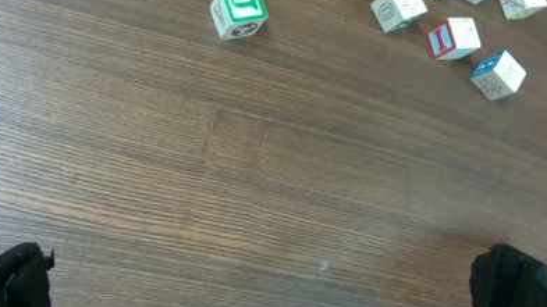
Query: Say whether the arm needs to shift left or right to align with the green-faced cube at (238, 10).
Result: Left, as far as I can tell.
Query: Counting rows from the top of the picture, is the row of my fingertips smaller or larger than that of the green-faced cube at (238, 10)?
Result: The row number is larger for the fingertips.
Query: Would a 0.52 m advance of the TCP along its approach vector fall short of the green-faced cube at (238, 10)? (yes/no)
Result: No
